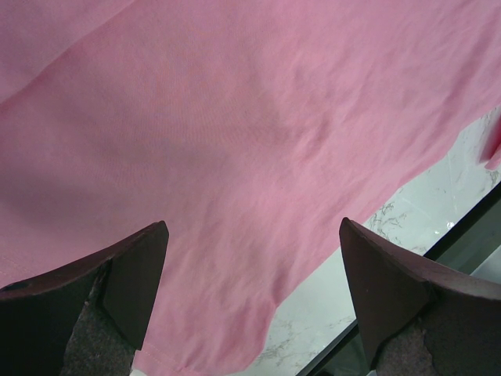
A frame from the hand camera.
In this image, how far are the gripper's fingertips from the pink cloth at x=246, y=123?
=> 6.6 cm
